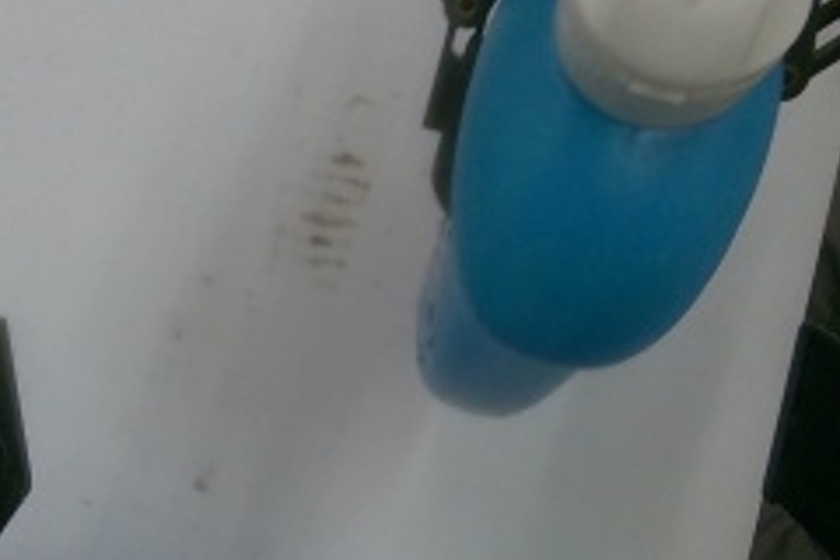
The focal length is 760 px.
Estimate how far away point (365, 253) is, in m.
0.387
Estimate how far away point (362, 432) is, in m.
0.372
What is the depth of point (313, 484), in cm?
36.9
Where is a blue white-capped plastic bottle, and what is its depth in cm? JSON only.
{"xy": [649, 12], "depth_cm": 10.2}
